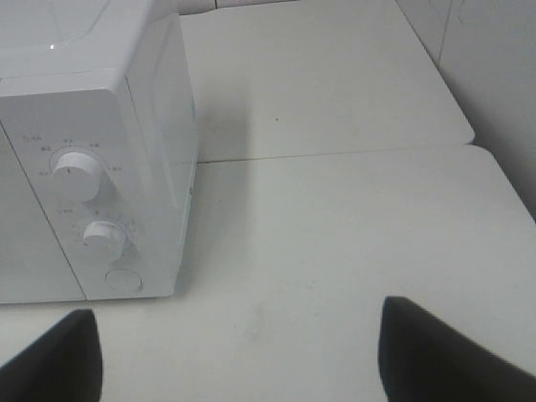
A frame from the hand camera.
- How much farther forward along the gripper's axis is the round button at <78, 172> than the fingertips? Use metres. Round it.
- 0.25 m more.
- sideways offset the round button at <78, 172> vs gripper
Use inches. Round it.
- About 4 in left, I think.
